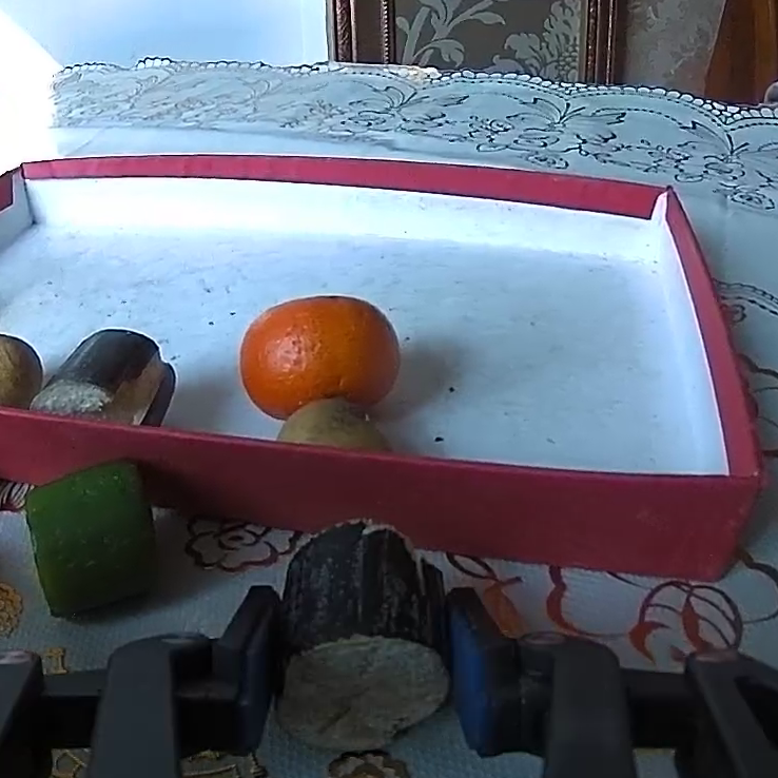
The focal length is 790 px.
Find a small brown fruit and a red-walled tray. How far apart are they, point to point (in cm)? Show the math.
Small brown fruit: at (333, 423), depth ≈ 18.9 cm
Red-walled tray: at (568, 413), depth ≈ 23.3 cm
Difference across the image ≈ 7.0 cm
Depth difference = 23.3 − 18.9 = 4.4 cm
Straight-line distance = √(difference across the image² + depth difference²) = √(7.0² + 4.4²) = 8.3 cm
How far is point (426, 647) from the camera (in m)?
0.12
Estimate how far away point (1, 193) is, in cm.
34.9
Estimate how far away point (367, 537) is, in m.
0.14
